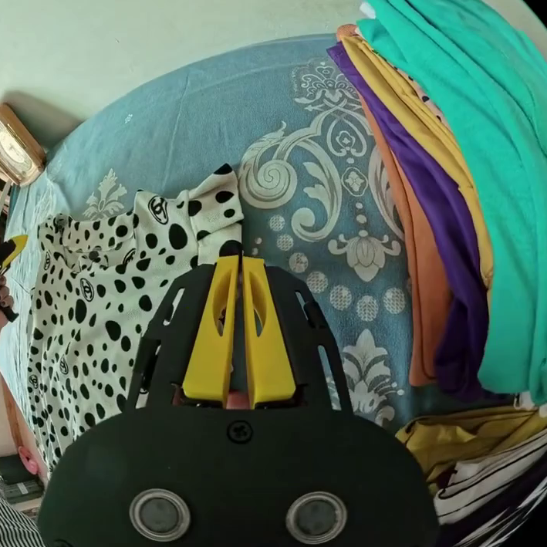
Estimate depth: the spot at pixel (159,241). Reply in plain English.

From where the picture was taken, the spot at pixel (159,241) is about 10.6in away.

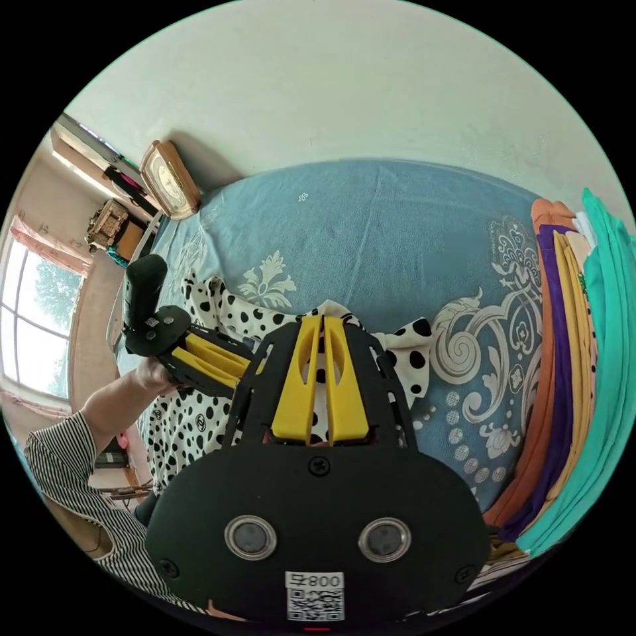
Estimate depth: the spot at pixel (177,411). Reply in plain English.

From where the picture was taken, the spot at pixel (177,411) is about 15.3in away.

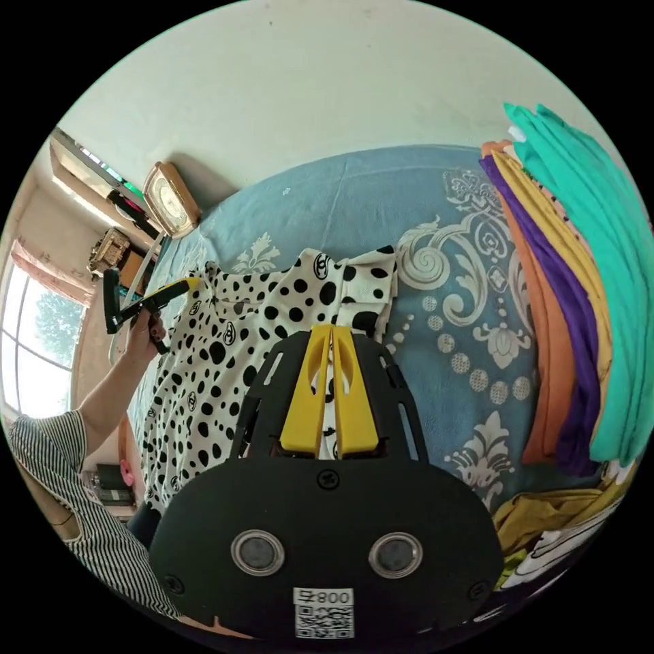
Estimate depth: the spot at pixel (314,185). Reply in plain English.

From where the picture was taken, the spot at pixel (314,185) is about 15.6in away.

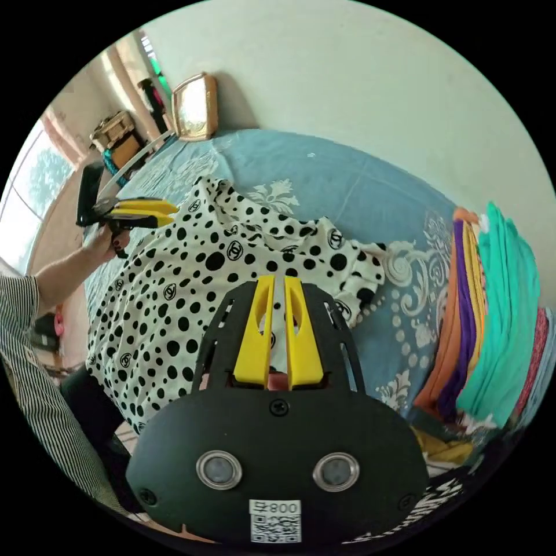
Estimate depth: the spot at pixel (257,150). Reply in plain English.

From where the picture was taken, the spot at pixel (257,150) is about 19.6in away.

